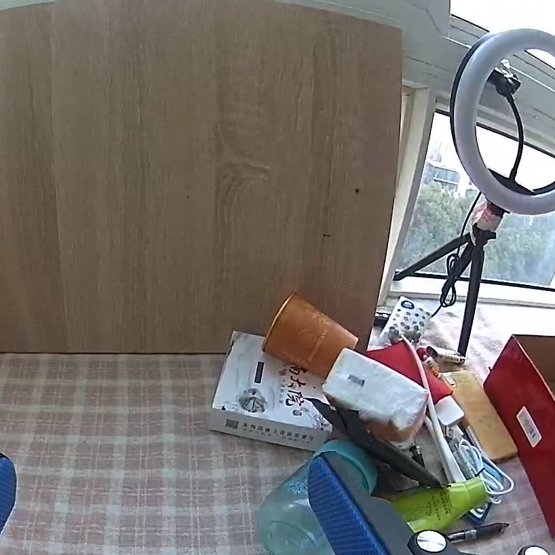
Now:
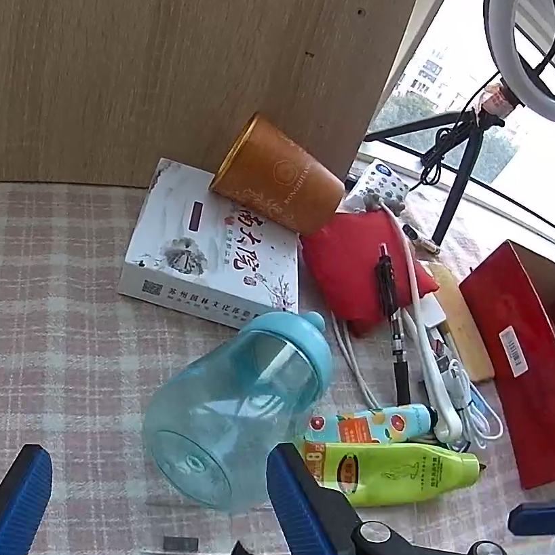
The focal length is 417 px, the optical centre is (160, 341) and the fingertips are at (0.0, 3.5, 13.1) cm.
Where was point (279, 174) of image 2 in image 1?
[302, 341]
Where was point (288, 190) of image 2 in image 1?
[310, 351]
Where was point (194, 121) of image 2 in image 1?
[253, 297]
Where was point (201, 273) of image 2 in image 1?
[263, 411]
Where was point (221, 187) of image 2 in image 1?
[270, 351]
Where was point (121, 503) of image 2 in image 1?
out of view
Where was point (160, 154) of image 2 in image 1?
[232, 326]
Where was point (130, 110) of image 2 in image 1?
[208, 295]
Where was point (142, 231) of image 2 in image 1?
[223, 385]
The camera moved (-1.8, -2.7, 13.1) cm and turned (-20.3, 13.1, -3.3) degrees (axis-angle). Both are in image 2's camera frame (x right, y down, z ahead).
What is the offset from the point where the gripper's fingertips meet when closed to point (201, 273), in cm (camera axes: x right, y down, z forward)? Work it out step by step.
Match in image 1: (263, 411)
Lens distortion: too large to triangulate
Depth ≈ 26.1 cm
Right of the camera = (x − centre x) × depth / focal length = (201 − 160) × 26.1 / 417 = 2.6 cm
Down from the camera = (y − centre y) × depth / focal length = (273 − 341) × 26.1 / 417 = -4.3 cm
From the fingertips = (right, down, depth) − fingertips = (2.6, -4.3, 26.1) − (0.0, 3.5, 13.1) = (2.6, -7.8, 13.0) cm
Between the fingers? no
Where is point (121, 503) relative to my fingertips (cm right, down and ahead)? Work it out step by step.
Match in image 1: out of view, so can't triangulate
Depth ≈ 21.6 cm
Right of the camera ≈ -2.2 cm
Down from the camera ≈ 8.9 cm
From the fingertips = (right, down, depth) − fingertips = (-2.2, 8.9, 21.6) − (0.0, 3.5, 13.1) = (-2.2, 5.4, 8.5) cm
Between the fingers? no
